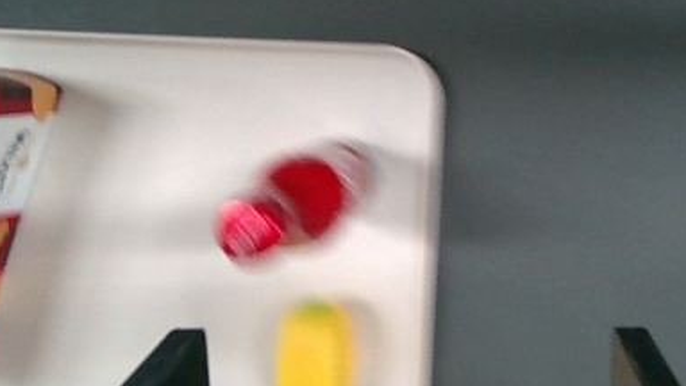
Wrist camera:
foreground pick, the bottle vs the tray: the bottle
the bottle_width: 4.8 cm
